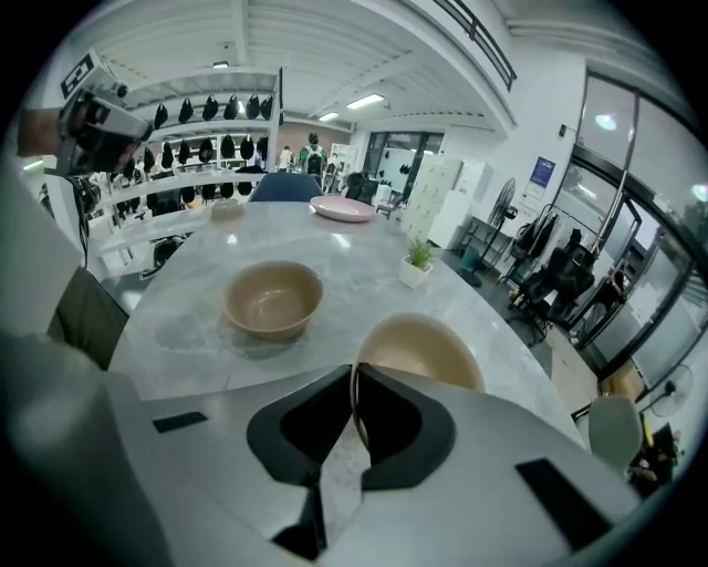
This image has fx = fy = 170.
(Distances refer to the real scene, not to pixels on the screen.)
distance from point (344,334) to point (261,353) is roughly 10cm
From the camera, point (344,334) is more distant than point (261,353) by 4cm.
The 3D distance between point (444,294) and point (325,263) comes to 25cm.
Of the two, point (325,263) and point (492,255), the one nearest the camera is point (325,263).
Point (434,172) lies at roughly 271cm from the camera.
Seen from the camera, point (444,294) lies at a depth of 33cm.
